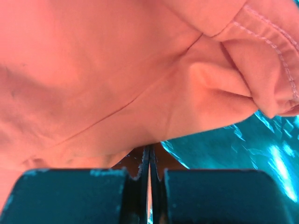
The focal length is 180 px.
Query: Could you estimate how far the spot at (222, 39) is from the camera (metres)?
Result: 0.122 metres
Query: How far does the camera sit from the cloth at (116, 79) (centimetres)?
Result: 14.7 centimetres
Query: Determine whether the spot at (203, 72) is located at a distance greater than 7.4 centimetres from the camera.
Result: yes
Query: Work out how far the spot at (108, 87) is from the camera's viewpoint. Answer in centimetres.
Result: 15.0 centimetres
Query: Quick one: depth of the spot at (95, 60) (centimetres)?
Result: 14.0 centimetres
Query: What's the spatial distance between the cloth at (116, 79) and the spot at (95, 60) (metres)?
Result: 0.021 metres
